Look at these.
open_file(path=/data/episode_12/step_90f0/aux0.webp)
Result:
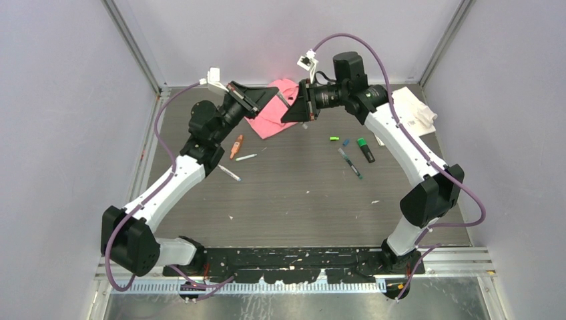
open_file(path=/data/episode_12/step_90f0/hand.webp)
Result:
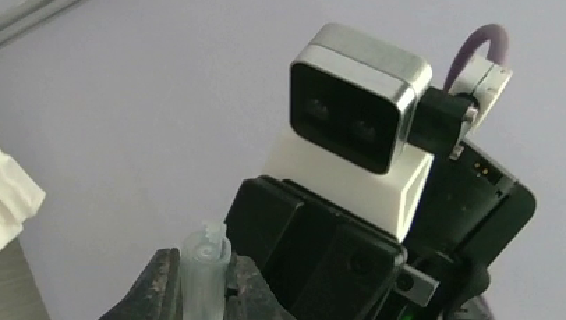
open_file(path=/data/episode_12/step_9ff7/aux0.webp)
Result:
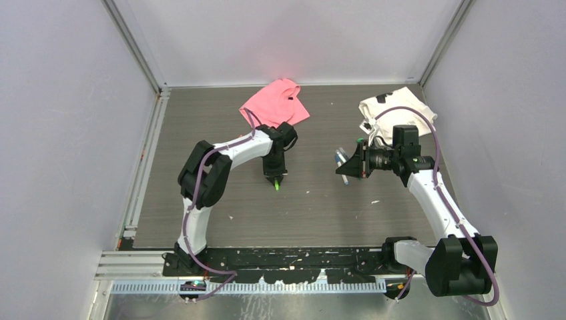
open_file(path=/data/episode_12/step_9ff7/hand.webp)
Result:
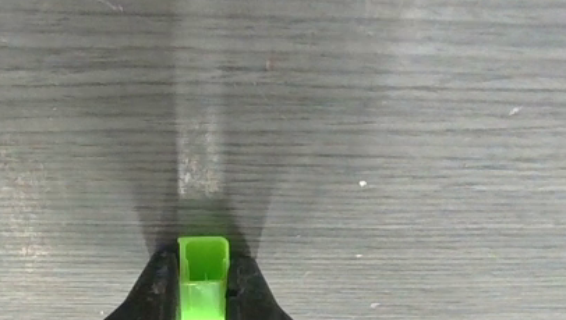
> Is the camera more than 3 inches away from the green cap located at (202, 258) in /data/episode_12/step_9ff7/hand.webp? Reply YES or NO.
YES
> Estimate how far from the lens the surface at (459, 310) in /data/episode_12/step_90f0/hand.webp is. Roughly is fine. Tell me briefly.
The depth is 12 inches.
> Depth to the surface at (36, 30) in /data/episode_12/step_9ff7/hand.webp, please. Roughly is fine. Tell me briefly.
Somewhere near 4 inches.
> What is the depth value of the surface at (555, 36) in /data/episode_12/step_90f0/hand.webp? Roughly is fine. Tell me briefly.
It's 31 inches away.
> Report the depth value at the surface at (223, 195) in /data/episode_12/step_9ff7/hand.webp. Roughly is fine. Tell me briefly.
Its depth is about 5 inches.
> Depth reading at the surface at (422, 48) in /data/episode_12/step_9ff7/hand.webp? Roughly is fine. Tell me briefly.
It's 4 inches away.
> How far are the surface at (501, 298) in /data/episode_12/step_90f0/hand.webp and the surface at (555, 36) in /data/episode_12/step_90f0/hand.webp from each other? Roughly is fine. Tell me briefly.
About 13 inches, straight-line.
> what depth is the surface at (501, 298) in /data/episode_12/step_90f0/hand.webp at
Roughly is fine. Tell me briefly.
About 30 inches from the camera.
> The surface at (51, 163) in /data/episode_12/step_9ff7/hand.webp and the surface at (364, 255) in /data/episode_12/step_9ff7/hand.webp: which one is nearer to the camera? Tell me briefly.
The surface at (51, 163) in /data/episode_12/step_9ff7/hand.webp sits closer.
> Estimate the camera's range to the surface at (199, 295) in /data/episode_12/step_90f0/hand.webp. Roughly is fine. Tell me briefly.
5 inches from the camera.
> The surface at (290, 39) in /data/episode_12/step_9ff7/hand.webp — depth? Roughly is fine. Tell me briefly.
Roughly 4 inches from the viewpoint.
